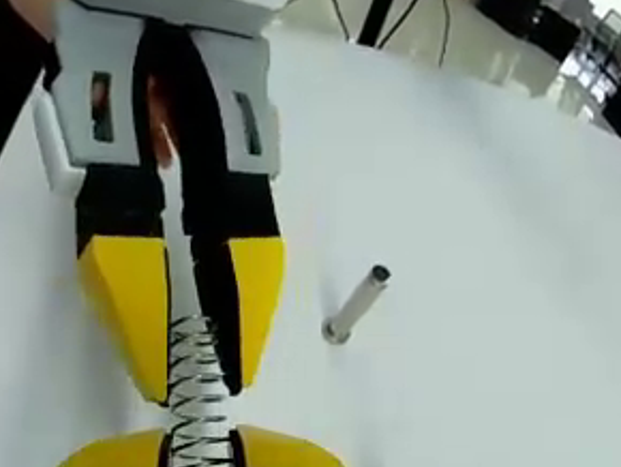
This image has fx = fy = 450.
### Please report the distance between the lens and the point at 354,354.
approx. 250 mm

### whether the point at 298,43 is farther from the viewer than the point at 73,337
Reply YES or NO.
YES

### What's the distance from my viewpoint to the point at 444,378?
approx. 260 mm

### Find the depth of the point at 515,80.
approx. 3339 mm

### How far off is the point at 110,315 from whoever took this picture?
approx. 114 mm

### Give me the depth of the point at 37,350.
approx. 185 mm

